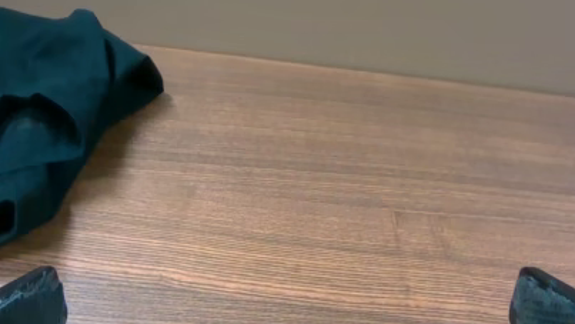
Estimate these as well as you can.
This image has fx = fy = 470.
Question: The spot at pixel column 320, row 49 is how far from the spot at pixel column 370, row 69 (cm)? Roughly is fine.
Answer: Estimated: 7 centimeters.

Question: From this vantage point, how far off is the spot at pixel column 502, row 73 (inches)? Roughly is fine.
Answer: The camera is 24 inches from the spot at pixel column 502, row 73.

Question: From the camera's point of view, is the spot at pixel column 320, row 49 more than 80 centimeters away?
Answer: Nope

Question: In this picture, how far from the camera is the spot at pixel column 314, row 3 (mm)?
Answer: Looks like 562 millimeters.

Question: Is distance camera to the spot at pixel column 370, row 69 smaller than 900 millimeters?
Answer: Yep

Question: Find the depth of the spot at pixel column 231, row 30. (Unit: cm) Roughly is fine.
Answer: 59 centimeters from the camera.

